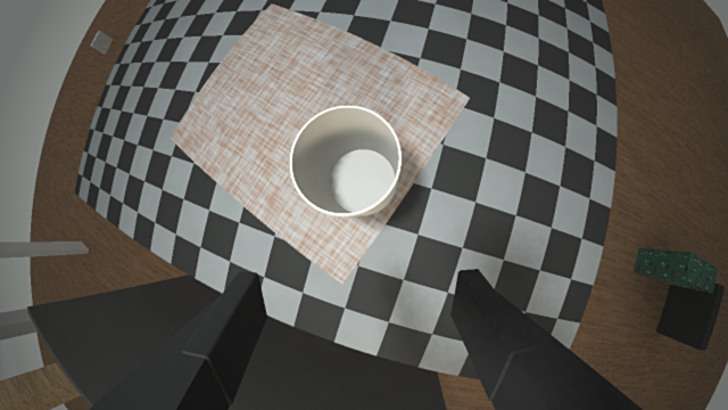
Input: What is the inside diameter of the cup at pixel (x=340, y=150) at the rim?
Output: 8.5 cm
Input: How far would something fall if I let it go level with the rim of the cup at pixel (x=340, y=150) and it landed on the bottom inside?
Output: 12.0 cm
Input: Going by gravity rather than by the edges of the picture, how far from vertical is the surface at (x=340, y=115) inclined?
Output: 1 degree
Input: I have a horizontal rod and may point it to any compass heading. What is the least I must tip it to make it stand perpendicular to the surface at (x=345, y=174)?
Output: 90 degrees
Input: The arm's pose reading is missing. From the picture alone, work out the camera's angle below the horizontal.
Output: 82 degrees
